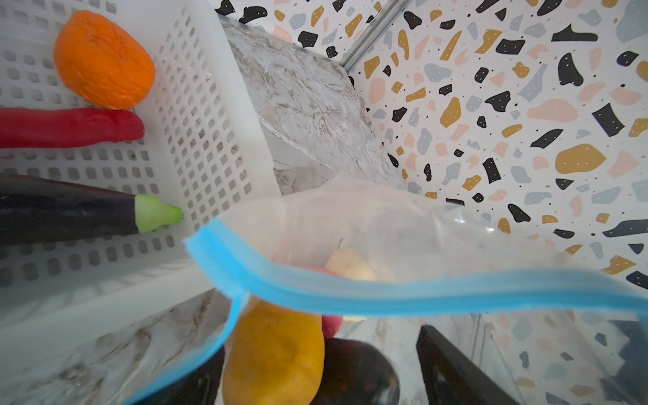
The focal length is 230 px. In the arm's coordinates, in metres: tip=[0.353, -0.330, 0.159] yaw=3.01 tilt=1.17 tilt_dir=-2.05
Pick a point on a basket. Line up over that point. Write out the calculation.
Basket: pixel (203, 132)
Going straight down, the gripper lands at: (207, 358)
Offset right in the image ≈ -0.062 m
Offset up in the image ≈ 0.146 m
Image right, in the arm's axes = (cos(yaw), sin(yaw)) = (cos(3.01), sin(3.01)) = (-0.991, 0.131)
Image up, in the arm's axes = (-sin(yaw), cos(yaw)) = (-0.131, -0.991)
Move = offset right × image right + offset up × image up = -0.062 × (-0.991, 0.131) + 0.146 × (-0.131, -0.991) = (0.042, -0.153) m
New position = tip + move = (0.353, -0.330) + (0.042, -0.153) = (0.395, -0.483) m
Distance to move = √(0.042² + (-0.153)²) = 0.159 m
Already lined up (within 0.02 m)? 0.159 ≥ 0.02, so no
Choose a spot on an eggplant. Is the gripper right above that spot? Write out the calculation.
Eggplant: pixel (61, 200)
Going straight down, the gripper lands at: (207, 358)
Offset right in the image ≈ -0.117 m
Offset up in the image ≈ 0.074 m
Image right, in the arm's axes = (cos(yaw), sin(yaw)) = (cos(3.01), sin(3.01)) = (-0.991, 0.131)
Image up, in the arm's axes = (-sin(yaw), cos(yaw)) = (-0.131, -0.991)
Move = offset right × image right + offset up × image up = -0.117 × (-0.991, 0.131) + 0.074 × (-0.131, -0.991) = (0.106, -0.089) m
New position = tip + move = (0.353, -0.330) + (0.106, -0.089) = (0.459, -0.419) m
Distance to move = √(0.106² + (-0.089)²) = 0.138 m
Lined up (within 0.02 m)? 0.138 ≥ 0.02, so no
